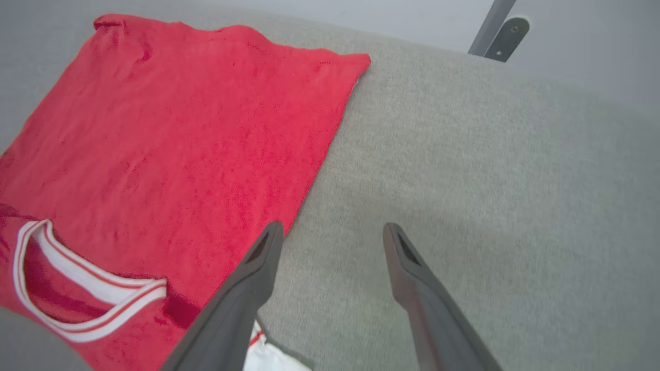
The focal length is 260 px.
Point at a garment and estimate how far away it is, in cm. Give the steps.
Position in the image: (163, 156)
Edge pixels: (51, 329), (255, 30)
Apparent size = √((255 − 51)² + (329 − 30)²) = 362 px
True size ≈ 35.0 cm
Distance = focal length × true size ÷ apparent size = 260 × 35.0 ÷ 362 = 25.1 cm
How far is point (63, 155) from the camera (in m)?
0.255
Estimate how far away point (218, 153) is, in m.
0.244
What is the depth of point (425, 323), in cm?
6.7
